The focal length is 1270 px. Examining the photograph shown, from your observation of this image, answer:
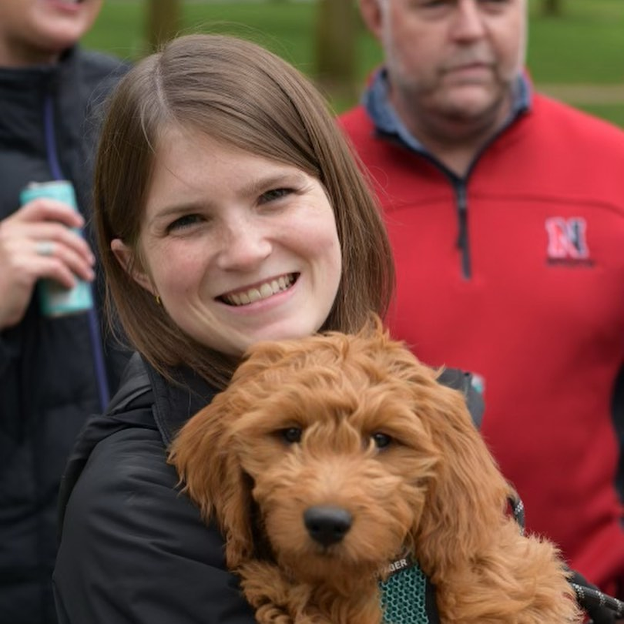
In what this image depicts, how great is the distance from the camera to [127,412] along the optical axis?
2.85 m

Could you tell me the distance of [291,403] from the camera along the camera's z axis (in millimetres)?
2391

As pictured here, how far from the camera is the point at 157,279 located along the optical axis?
290 cm

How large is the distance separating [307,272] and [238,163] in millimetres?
313

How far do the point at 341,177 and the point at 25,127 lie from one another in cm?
162

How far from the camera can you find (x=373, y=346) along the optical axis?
2535 mm

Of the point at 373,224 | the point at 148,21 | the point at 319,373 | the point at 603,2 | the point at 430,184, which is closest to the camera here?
the point at 319,373

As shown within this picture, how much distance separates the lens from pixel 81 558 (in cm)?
254

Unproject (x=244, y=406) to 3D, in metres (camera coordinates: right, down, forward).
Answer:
(-0.13, 0.18, 2.46)

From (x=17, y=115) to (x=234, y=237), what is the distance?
1.80 meters

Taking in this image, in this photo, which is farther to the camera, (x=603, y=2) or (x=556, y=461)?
(x=603, y=2)

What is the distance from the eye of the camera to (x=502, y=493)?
8.43ft

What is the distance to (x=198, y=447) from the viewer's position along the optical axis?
2.53m

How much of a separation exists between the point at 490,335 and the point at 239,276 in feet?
6.82

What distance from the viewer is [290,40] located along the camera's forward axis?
27719mm

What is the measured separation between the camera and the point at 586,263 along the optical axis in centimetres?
479

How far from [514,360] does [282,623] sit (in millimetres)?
2420

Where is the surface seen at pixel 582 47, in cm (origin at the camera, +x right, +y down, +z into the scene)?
(606, -592, 2848)

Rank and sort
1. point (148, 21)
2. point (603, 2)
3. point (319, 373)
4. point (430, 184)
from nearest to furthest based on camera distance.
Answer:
point (319, 373)
point (430, 184)
point (148, 21)
point (603, 2)

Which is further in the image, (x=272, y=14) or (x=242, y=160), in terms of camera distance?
(x=272, y=14)

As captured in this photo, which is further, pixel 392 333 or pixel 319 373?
pixel 392 333

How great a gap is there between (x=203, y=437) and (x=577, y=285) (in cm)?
257

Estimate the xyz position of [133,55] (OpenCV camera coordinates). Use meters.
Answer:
(-0.62, -0.90, 4.44)
